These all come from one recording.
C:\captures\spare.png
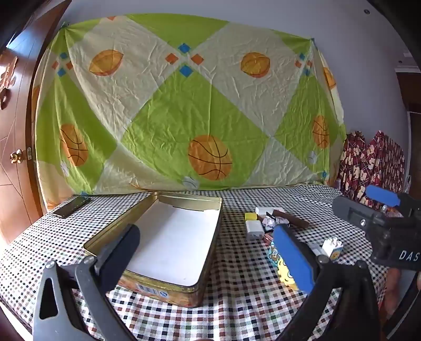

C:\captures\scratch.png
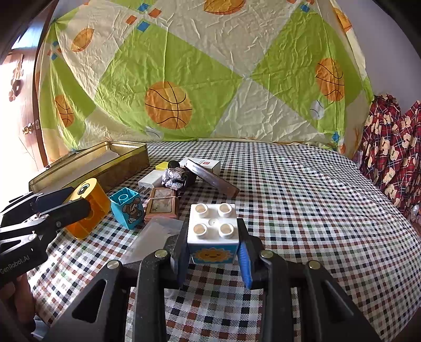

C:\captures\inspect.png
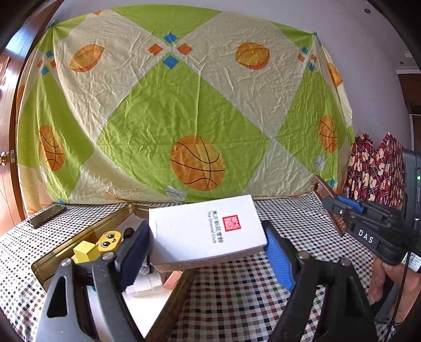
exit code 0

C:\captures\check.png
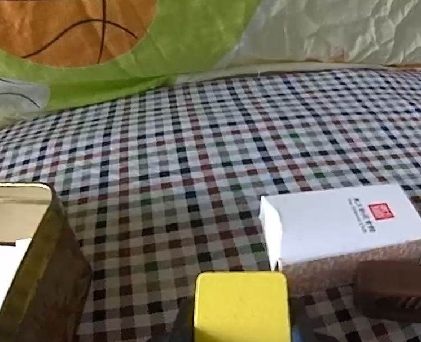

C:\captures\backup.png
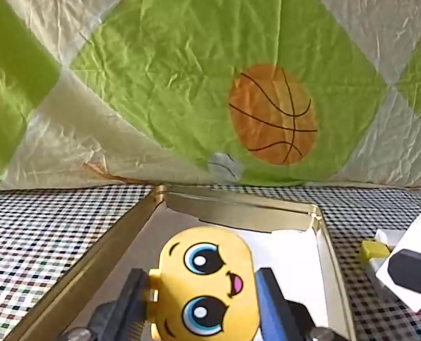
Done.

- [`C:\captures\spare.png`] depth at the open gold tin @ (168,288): 15.3 centimetres
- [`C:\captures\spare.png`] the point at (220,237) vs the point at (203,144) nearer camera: The point at (220,237)
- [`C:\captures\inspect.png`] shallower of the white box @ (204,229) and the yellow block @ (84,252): The white box
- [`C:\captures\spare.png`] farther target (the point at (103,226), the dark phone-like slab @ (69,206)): The dark phone-like slab @ (69,206)
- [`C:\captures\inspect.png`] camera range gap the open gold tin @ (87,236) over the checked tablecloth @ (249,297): 5.2 centimetres
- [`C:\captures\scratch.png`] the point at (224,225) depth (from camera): 9.4 centimetres
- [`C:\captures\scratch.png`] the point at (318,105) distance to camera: 40.6 centimetres
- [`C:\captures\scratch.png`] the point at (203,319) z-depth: 9.3 centimetres
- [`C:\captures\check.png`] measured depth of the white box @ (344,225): 14.7 centimetres
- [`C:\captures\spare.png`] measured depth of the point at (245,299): 17.4 centimetres
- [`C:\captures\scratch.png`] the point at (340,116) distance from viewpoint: 39.8 centimetres
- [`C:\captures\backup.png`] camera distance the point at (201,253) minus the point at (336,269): -10.0 centimetres
